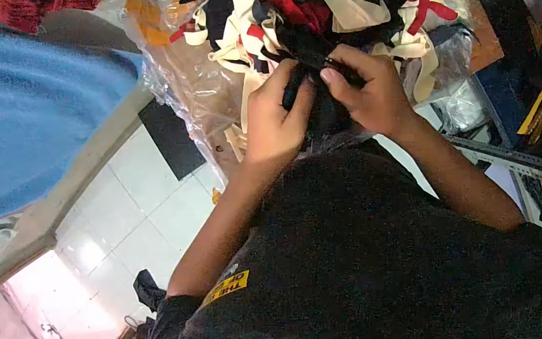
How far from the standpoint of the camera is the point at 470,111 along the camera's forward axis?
1.111m

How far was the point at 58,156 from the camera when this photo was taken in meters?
0.839

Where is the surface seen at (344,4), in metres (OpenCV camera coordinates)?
(0.122, -0.288, 0.458)

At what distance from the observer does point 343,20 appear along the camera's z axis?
475 mm

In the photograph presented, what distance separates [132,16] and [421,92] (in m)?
0.651

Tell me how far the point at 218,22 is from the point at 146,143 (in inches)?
42.46

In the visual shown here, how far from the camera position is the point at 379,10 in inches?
19.24

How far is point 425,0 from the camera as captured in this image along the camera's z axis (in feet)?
1.642

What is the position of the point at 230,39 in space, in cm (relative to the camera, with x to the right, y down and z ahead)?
(-9.1, -28.2, 61.6)

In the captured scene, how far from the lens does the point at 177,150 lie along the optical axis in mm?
1510

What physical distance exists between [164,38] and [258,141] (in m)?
0.486

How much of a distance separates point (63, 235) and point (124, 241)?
61.1cm

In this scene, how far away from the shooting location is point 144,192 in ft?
5.205

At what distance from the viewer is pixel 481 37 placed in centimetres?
57.7

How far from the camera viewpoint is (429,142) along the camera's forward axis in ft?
1.104

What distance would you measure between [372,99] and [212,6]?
0.466 metres

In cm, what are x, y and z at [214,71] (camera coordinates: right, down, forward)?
(-13.1, -22.3, 66.0)

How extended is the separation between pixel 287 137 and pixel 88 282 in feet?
7.593
